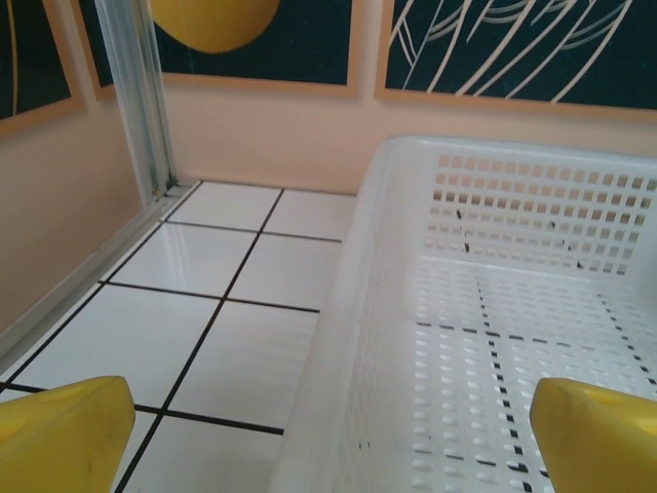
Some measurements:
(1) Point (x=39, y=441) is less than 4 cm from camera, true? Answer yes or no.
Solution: No
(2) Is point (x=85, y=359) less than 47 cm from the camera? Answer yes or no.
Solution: Yes
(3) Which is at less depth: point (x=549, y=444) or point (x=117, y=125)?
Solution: Point (x=549, y=444)
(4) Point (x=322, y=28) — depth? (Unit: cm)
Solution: 41.9 cm
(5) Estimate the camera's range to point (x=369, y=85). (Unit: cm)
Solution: 44.1 cm
